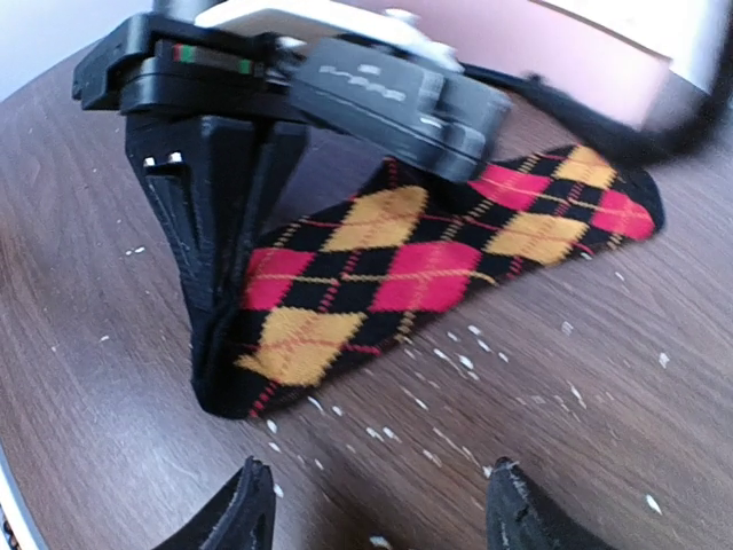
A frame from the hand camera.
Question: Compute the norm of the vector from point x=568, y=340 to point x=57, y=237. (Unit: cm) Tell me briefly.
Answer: As the crow flies, point x=568, y=340 to point x=57, y=237 is 28.8 centimeters.

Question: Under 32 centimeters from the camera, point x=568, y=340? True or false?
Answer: True.

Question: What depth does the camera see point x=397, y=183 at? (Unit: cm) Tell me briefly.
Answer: From the viewpoint of this photo, point x=397, y=183 is 19.7 centimeters away.

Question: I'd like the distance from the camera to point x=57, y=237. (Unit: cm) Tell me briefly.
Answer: From the viewpoint of this photo, point x=57, y=237 is 18.6 centimeters away.

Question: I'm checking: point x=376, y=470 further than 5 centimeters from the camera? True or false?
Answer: True.

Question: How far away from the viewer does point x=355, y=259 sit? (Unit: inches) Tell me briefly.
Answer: The range from the camera to point x=355, y=259 is 6.7 inches.

